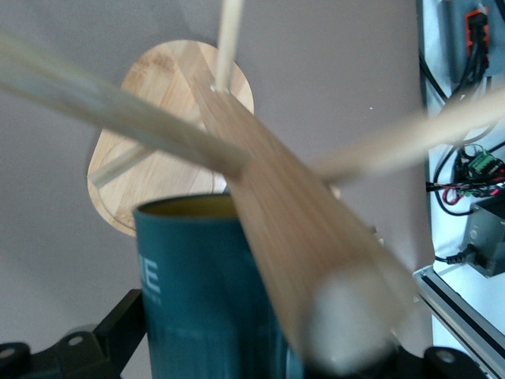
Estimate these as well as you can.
- Given the gripper's current pointing direction, how far ahead of the fingertips is the cutting board located at column 158, row 76? Tell me briefly.
- Roughly 13.2 cm.
- Am I, at my fingertips, closer than 4 cm to the cup located at column 213, row 325? True or false?
- false
- How far must the end effector travel sideways and vertically to aim directly at the cutting board located at column 158, row 76? Answer in a sentence.
- I'd say 7.9 cm to the left and 15.9 cm up.
